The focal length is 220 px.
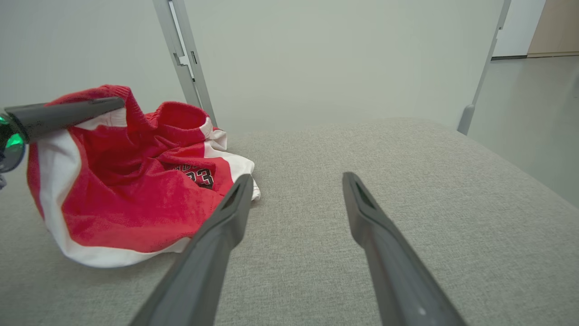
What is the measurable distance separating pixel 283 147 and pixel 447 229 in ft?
0.817

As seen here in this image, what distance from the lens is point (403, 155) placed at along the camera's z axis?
33.7 cm

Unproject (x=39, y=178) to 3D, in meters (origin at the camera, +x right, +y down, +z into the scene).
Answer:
(-0.197, 0.012, 0.167)

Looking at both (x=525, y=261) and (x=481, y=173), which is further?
(x=481, y=173)

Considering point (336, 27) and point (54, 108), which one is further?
point (336, 27)

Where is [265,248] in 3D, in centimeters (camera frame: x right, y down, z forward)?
(-2.2, 8.2, 21.5)

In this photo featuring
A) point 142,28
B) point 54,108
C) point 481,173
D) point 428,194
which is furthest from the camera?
point 142,28

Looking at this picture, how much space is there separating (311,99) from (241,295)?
26.39 inches

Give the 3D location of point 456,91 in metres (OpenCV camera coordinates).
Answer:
(0.606, -0.258, 0.790)

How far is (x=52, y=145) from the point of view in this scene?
0.564 feet

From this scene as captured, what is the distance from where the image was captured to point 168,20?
604mm

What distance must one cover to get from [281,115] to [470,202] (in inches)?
24.19

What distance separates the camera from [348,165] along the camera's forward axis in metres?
0.320

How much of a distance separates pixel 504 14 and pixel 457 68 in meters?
0.198

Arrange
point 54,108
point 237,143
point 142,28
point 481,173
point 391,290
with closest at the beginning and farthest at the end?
point 391,290
point 54,108
point 481,173
point 237,143
point 142,28

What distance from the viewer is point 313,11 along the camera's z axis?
0.624m

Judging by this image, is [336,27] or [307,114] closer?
[336,27]

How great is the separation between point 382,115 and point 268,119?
413mm

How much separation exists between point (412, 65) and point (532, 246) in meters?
0.686

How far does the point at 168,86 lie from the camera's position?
69.4cm

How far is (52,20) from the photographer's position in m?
0.568

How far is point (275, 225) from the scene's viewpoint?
0.236 m

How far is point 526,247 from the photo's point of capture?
197 millimetres
